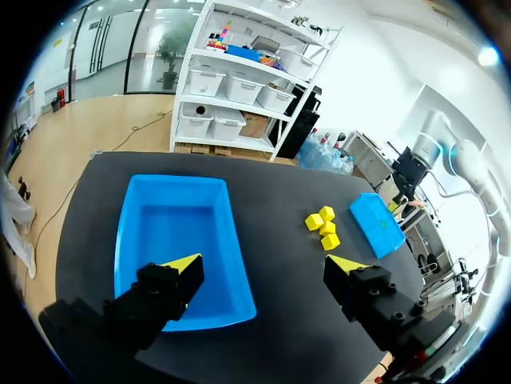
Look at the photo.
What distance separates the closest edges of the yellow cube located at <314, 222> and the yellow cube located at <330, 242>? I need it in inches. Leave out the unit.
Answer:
1.1
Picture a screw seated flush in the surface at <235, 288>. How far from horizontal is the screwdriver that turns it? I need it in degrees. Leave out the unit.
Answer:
2
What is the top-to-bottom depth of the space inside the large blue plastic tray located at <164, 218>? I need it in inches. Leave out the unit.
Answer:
2.6
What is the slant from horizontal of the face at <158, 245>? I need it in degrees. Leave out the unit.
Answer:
0
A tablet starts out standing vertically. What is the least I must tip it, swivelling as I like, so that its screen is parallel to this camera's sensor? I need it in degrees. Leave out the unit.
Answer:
42
